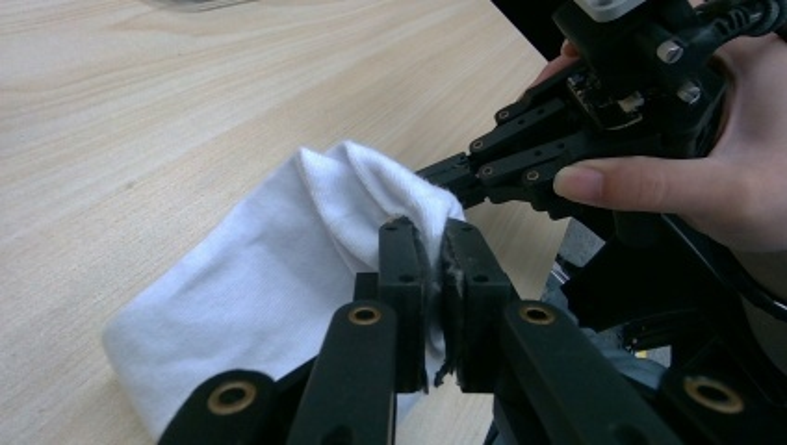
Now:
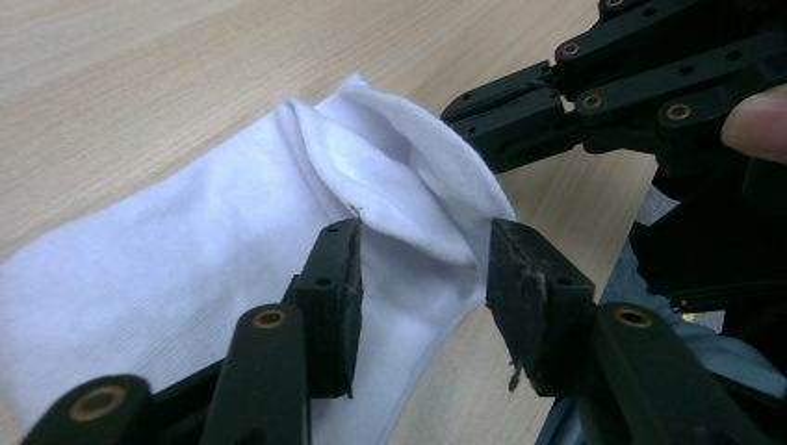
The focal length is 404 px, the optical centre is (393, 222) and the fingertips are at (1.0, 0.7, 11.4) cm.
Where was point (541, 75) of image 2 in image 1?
[460, 161]
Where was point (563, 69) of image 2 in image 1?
[474, 157]
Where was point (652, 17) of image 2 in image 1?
[523, 125]
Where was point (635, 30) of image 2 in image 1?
[514, 132]
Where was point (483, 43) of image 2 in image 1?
[425, 137]
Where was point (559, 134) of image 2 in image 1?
[472, 191]
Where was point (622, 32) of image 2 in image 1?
[507, 133]
